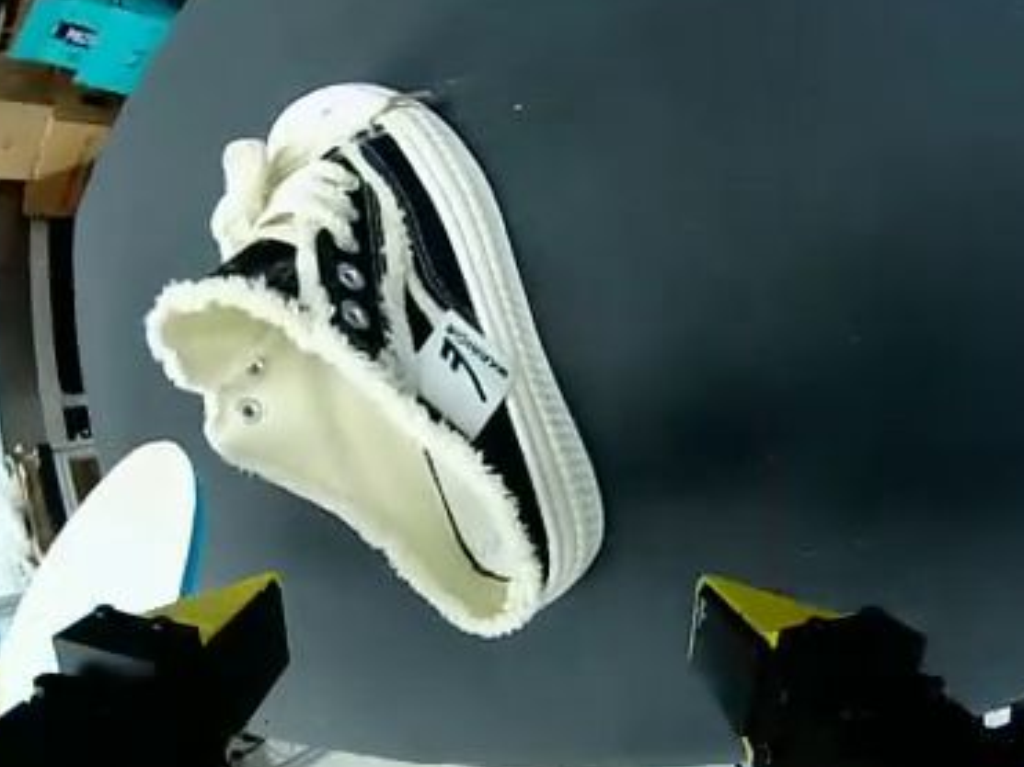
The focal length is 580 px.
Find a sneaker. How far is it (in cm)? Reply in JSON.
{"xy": [360, 349], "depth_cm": 17.1}
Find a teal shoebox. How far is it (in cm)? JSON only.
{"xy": [100, 34], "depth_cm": 114.0}
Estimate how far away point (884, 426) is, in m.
0.160
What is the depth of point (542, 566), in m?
0.195
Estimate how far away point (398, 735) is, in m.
0.312
